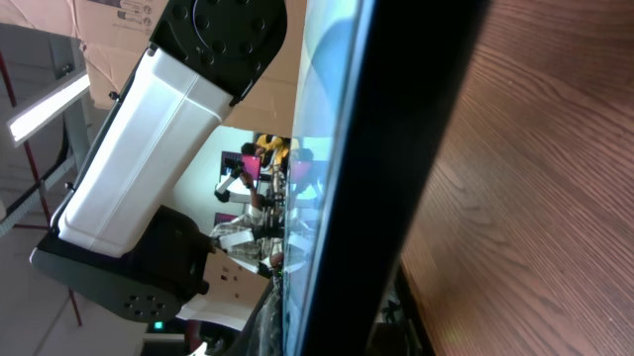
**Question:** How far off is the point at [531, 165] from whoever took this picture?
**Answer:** 32.9 cm

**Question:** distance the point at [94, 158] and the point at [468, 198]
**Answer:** 40.5 cm

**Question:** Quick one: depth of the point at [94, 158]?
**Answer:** 22.3 cm

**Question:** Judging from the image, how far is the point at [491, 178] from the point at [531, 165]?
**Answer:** 5.5 cm

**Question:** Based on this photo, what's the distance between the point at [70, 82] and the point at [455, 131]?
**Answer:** 337.9 cm

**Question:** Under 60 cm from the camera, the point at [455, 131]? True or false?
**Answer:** True

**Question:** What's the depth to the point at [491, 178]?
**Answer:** 38.0 cm

